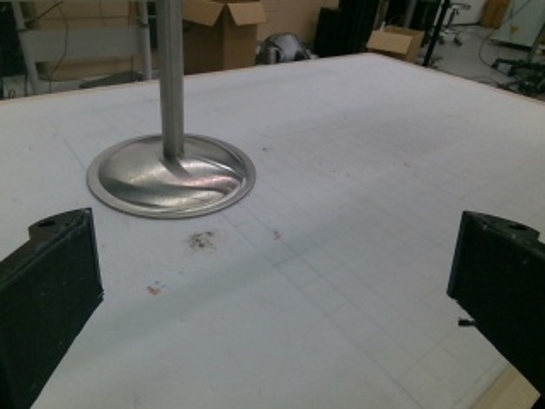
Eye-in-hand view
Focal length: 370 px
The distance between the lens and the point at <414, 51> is 265 centimetres.
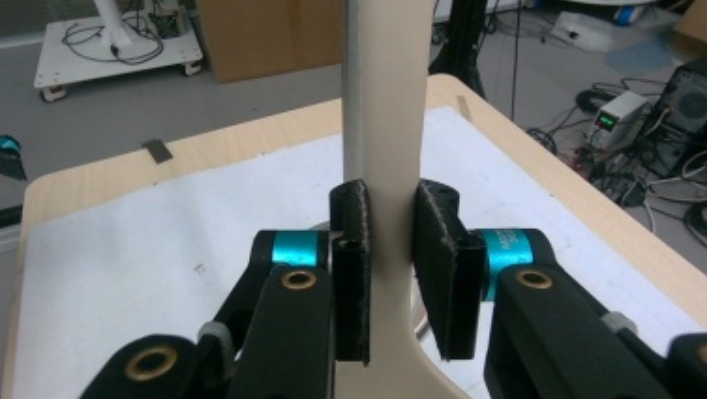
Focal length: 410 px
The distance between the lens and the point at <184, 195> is 43 centimetres.
